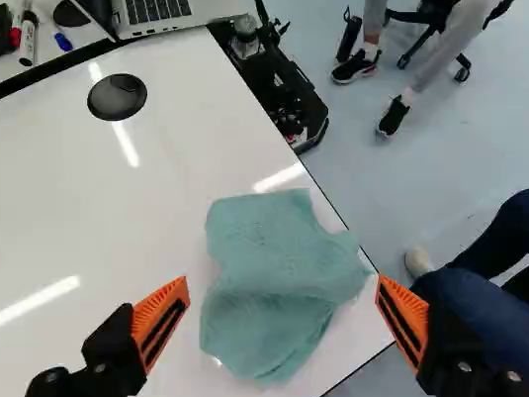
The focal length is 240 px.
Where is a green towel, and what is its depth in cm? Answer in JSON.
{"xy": [291, 272], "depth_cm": 23.2}
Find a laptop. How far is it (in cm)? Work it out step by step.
Position in the image: (130, 10)
Edge pixels: (81, 11), (246, 11)
Span in pixels = 246 - 81 = 165 px
True span: about 25.0 cm
Distance from the camera = focal length * true span / span in pixels = 240 * 25.0 / 165 = 36.4 cm
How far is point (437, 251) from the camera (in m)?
1.135
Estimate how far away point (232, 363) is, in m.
0.243
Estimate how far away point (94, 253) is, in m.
0.298
